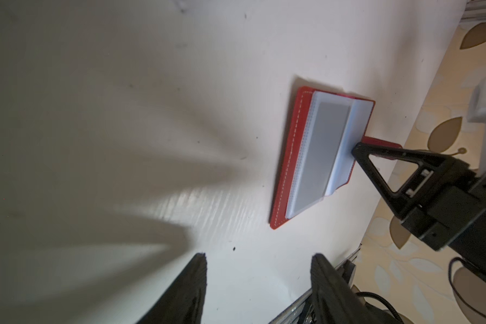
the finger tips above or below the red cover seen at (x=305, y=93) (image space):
below
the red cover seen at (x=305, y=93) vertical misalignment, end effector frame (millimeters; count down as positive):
-72
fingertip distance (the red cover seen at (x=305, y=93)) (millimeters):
93
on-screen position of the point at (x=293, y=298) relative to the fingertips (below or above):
below
